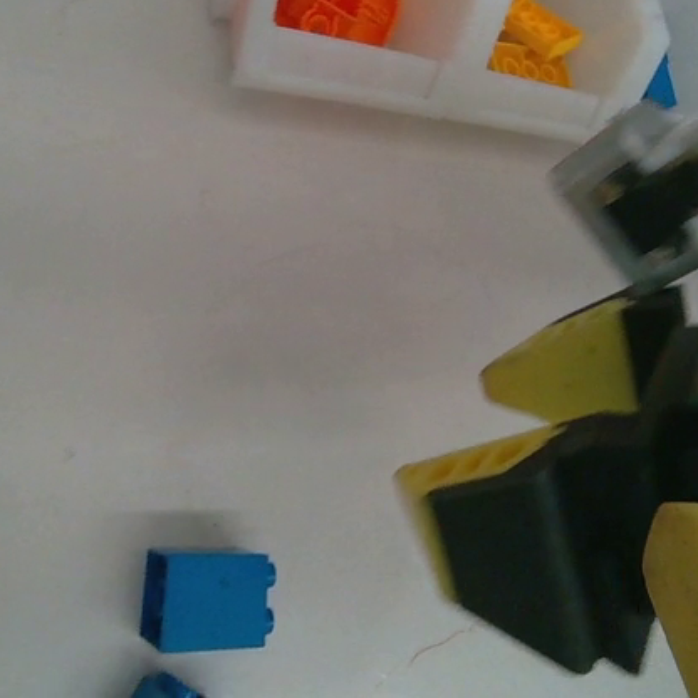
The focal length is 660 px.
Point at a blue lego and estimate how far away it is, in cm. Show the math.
Position in the image: (205, 596)
Edge pixels: (144, 600), (266, 603)
Size in the image = √((266 - 144)² + (603 - 600)²) = 122 px
True size ≈ 4.6 cm
Distance = focal length · true size / size in the image = 660 · 4.6 / 122 = 24.9 cm
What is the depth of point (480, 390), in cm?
34.8
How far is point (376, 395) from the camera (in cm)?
31.9
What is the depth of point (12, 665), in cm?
22.5
